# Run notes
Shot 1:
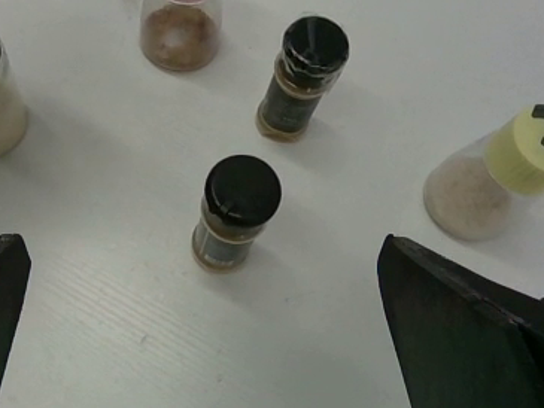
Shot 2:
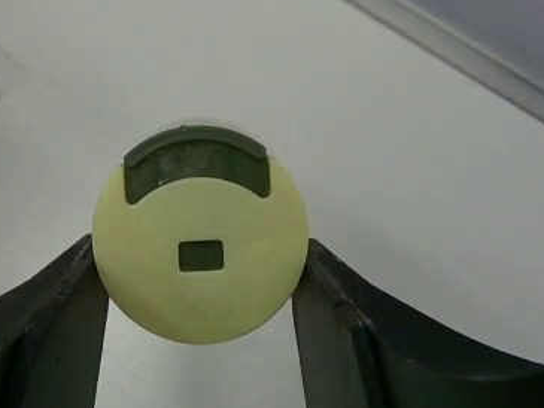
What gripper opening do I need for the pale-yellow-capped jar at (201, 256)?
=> 0.048 m.
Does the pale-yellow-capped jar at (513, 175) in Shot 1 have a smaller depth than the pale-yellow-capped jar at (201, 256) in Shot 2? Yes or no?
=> No.
